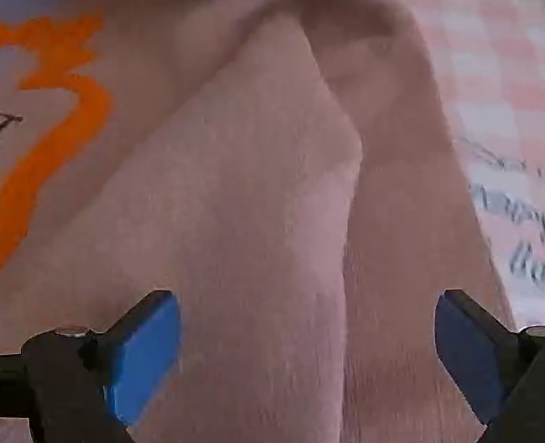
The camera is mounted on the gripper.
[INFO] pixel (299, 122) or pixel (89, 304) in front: pixel (89, 304)
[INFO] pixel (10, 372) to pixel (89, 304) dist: 2.7 inches
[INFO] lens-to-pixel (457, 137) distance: 10.8 inches
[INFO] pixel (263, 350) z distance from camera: 5.7 inches
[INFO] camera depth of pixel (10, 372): 3.4 inches
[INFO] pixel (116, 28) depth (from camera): 12.2 inches
